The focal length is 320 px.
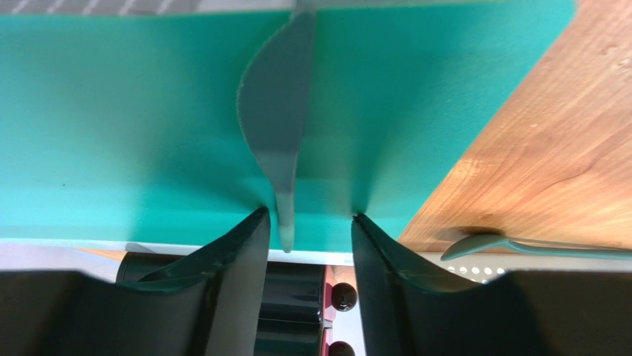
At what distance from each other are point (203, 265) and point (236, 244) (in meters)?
0.017

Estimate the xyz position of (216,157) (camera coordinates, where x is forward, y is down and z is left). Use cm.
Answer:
(10.4, -0.6, 3.1)

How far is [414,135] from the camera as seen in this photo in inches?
3.31

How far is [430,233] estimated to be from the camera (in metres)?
0.221

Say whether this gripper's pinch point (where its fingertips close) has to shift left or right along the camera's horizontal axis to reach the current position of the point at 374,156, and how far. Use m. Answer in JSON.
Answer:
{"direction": "right", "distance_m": 0.020}

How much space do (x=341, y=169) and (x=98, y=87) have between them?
0.232 feet

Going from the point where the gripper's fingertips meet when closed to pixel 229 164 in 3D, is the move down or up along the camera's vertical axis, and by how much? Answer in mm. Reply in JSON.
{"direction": "up", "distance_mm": 21}

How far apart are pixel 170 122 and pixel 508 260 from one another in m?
0.269

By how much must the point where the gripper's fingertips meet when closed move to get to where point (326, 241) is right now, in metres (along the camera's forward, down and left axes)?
(0.046, 0.022, -0.009)

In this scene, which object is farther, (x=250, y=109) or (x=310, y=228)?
(x=310, y=228)

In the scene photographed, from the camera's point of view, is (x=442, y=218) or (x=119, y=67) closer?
(x=119, y=67)

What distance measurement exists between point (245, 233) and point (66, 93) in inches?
2.48

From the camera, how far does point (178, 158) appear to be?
10.6 centimetres

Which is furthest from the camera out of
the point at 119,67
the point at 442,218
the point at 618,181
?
the point at 442,218

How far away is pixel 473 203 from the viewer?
16.7cm

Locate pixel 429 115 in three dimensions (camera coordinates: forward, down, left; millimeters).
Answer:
(75, -15, -28)

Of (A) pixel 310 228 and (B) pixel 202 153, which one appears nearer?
(B) pixel 202 153

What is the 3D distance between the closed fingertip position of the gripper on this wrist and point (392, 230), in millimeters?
50

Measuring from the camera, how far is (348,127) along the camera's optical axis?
84mm

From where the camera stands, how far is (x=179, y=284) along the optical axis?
0.200ft

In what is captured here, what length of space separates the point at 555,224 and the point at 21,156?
10.01 inches

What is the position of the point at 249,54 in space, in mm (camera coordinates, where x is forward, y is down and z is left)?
(64, -25, 13)

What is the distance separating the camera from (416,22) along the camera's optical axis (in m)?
0.053

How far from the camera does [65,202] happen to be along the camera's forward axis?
0.152 meters

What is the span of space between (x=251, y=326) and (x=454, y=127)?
0.088 m

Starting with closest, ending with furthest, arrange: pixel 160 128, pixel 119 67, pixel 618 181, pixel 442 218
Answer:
pixel 119 67
pixel 160 128
pixel 618 181
pixel 442 218

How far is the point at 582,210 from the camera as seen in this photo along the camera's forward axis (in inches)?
6.38
